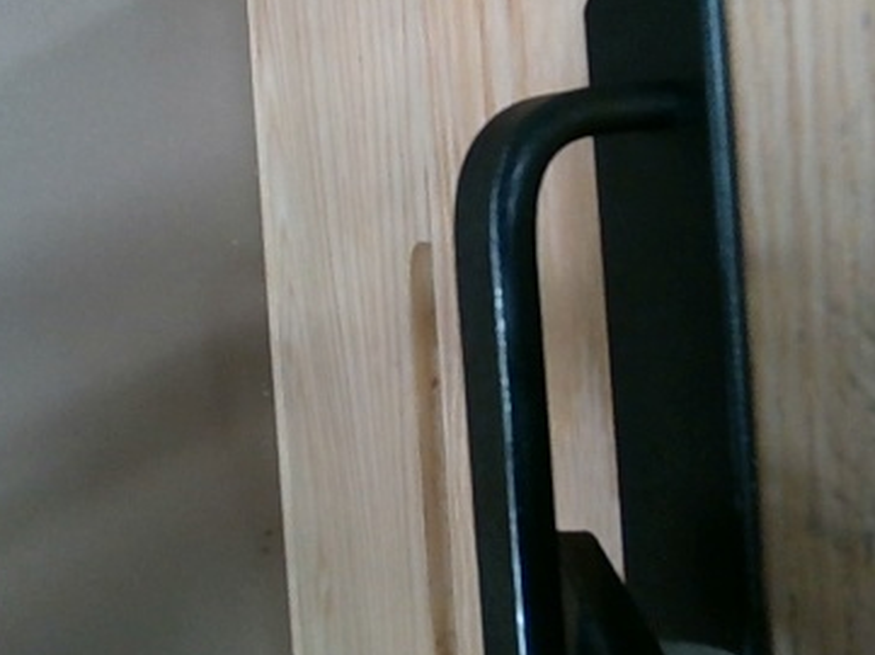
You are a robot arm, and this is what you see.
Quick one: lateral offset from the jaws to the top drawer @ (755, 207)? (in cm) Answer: Right: 7.2 cm
